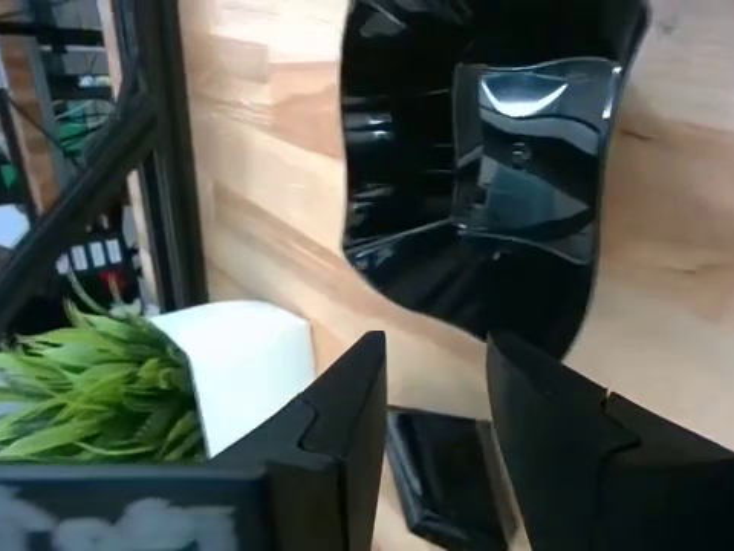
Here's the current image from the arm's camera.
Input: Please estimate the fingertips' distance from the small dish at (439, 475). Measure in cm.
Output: 10.9 centimeters.
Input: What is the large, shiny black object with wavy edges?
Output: It looks like a glossy black plate or dish with wavy edges.
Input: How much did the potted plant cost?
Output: Can't tell from the photo
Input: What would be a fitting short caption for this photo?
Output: Gripper above glossy black dishes
